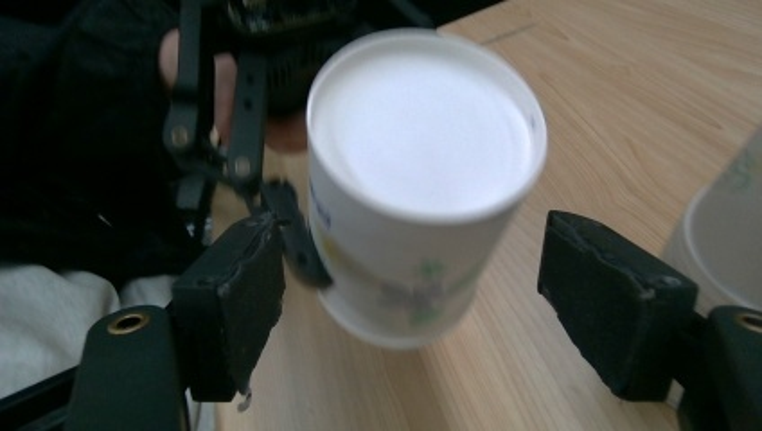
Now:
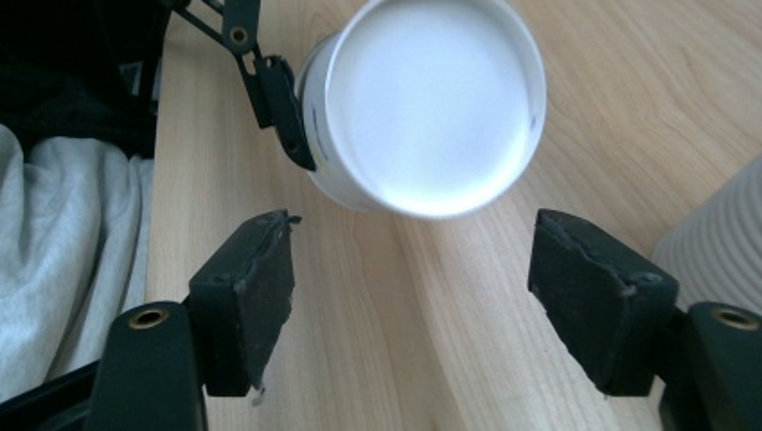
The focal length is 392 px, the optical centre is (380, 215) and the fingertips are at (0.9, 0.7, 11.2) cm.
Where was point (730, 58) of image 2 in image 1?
[668, 143]
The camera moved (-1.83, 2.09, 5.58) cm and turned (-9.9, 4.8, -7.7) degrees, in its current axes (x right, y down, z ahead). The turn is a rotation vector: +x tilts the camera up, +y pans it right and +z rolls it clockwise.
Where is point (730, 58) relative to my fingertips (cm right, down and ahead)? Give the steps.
Same point in image 1: (668, 143)
Lens distortion: small
Without the rotation = (668, 143) rotated by (9.9, -4.8, 7.7) degrees = (641, 114)
Parallax in x = 641 - 730 = -89 px
Pixels from centre = 641 - 380 = 261 px
Depth = (focal length × move right - pixels from centre × move ahead) / parallax = (392 × (-1.83) - 261 × 5.58) / (-89) = (-717.36 - 1456.38) / (-89) = -2173.74 / (-89) = 24.4 cm
Right of the camera ≈ 22.0 cm
Down from the camera ≈ -9.9 cm
Offset = (right, down, depth) - fingertips = (22.0, -9.9, 24.4) - (0.9, 0.7, 11.2) = (21.1, -10.6, 13.2) cm
Would closing now pinch that exact spot? no
